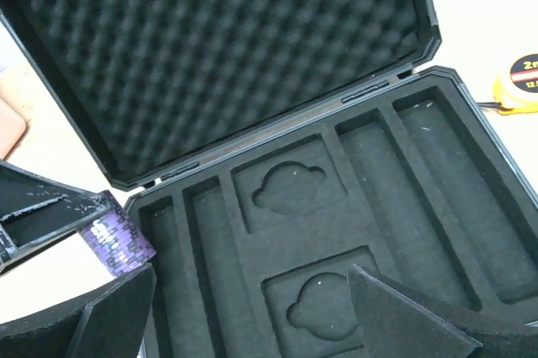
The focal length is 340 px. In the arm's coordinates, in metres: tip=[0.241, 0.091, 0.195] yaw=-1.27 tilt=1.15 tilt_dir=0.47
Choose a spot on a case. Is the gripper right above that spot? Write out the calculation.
Case: at (326, 158)
Spot straight below the gripper: (316, 296)
Offset right in the image ≈ 0.021 m
Offset up in the image ≈ 0.118 m
Image right, in the arm's axes = (cos(yaw), sin(yaw)) = (cos(-1.27), sin(-1.27)) = (0.296, -0.955)
Image up, in the arm's axes = (-sin(yaw), cos(yaw)) = (0.955, 0.296)
Move = offset right × image right + offset up × image up = 0.021 × (0.296, -0.955) + 0.118 × (0.955, 0.296) = (0.119, 0.015) m
Goal = tip + move = (0.241, 0.091) + (0.119, 0.015) = (0.360, 0.106) m
Length of the move = √(0.119² + 0.015²) = 0.120 m
Lined up (within 0.02 m)? 0.120 ≥ 0.02, so no
